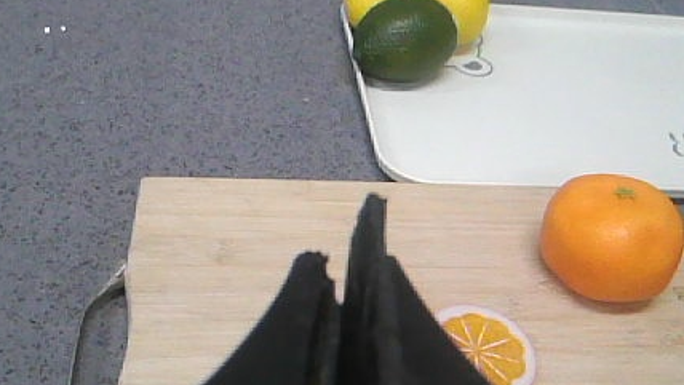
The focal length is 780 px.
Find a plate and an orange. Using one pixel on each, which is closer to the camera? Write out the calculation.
Plate: at (564, 95), depth ~ 62.8 cm
Orange: at (614, 235), depth ~ 40.7 cm
Compare the depths: 40.7 < 62.8
Closer to the camera: orange
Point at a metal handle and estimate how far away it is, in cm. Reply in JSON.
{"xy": [114, 288], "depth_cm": 39.9}
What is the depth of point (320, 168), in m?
0.510
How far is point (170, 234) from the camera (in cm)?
42.2
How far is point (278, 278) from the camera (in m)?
0.410
